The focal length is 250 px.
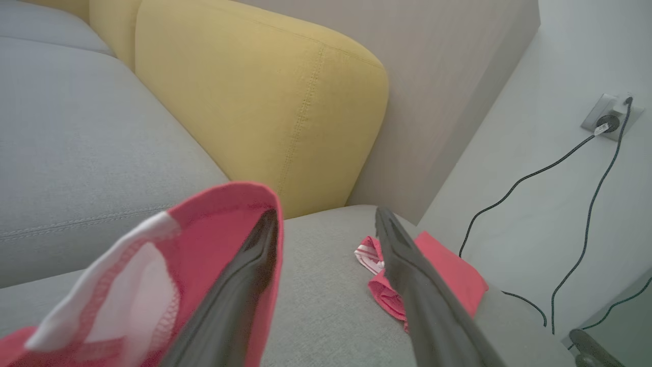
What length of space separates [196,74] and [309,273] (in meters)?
0.64

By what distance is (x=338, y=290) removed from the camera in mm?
319

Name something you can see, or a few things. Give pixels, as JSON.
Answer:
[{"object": "white hem", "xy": [128, 270]}]

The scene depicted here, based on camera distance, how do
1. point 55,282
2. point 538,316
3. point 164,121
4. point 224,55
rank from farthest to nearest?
point 538,316 > point 164,121 > point 224,55 > point 55,282

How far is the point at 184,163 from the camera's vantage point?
0.50m

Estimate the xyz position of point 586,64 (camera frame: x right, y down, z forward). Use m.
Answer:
(0.634, -0.317, 0.567)

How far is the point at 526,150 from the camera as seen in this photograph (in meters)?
0.68

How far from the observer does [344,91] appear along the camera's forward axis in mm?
476

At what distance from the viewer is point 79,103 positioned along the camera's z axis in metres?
0.53

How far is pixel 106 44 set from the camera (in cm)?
132.7

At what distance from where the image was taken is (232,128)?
0.57 metres

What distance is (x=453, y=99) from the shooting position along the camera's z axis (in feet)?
1.81

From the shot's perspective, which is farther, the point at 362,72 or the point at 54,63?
the point at 54,63

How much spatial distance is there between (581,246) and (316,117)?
2.539ft

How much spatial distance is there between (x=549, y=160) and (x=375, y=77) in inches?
20.97

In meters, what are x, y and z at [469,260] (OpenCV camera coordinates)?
(0.481, 0.219, 0.825)

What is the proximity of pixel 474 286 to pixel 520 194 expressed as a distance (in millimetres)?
488

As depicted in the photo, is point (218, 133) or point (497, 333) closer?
point (497, 333)
